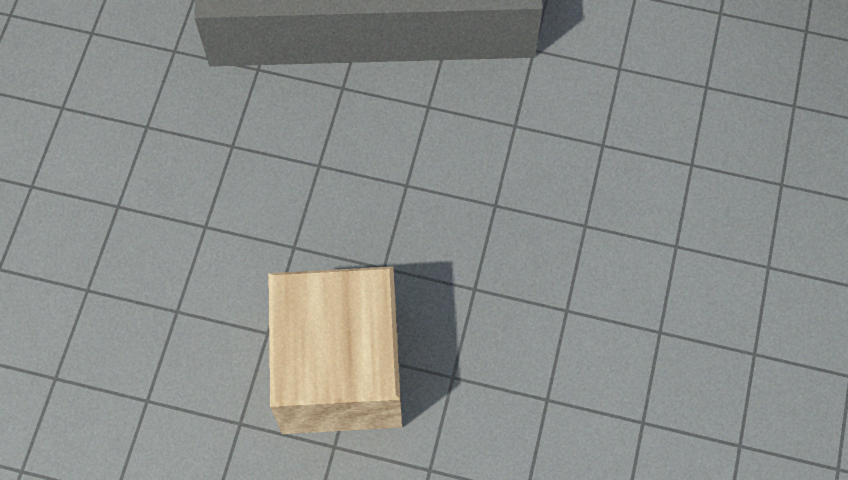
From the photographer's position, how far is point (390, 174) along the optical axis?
0.393m

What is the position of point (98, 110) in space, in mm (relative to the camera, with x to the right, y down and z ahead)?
(-99, -39, 401)

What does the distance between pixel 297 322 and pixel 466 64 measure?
0.360 ft

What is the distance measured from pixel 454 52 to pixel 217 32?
72 mm

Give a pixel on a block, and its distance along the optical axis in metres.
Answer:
(334, 350), 0.340 metres

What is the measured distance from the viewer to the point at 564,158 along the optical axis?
39.5 cm

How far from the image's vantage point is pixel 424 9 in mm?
382

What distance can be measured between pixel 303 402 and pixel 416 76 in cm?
11.9

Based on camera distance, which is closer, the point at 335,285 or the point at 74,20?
the point at 335,285

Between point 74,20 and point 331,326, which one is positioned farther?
point 74,20

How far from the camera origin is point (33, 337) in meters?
0.374

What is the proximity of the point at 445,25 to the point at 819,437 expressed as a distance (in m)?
0.158

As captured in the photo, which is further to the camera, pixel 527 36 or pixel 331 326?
pixel 527 36

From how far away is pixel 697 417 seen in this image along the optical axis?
0.366 m

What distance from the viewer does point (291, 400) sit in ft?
1.099

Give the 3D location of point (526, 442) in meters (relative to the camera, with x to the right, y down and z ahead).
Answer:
(0.028, 0.056, 0.363)

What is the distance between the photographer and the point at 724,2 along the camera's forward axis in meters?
0.416

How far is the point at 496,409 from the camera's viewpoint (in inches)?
14.43
